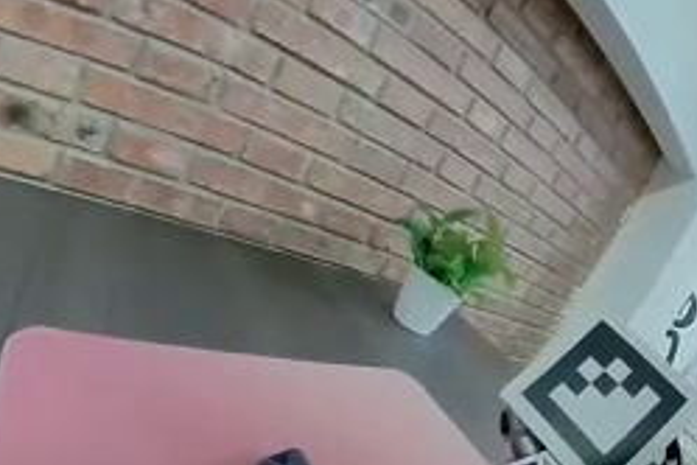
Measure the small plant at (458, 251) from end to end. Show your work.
Physical span: about 14.0 cm
Endpoints: (450, 211), (468, 296)
Apparent span = sqrt((468 - 450)^2 + (296 - 211)^2) = 87 px
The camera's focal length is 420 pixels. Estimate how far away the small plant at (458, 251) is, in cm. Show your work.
Distance = focal length * physical span / apparent span = 420 * 14.0 / 87 = 67.6 cm
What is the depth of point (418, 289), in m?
0.660
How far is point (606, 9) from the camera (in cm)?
58.3
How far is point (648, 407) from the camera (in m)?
0.143
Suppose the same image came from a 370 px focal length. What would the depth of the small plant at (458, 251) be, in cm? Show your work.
Distance = focal length * physical span / apparent span = 370 * 14.0 / 87 = 59.5 cm
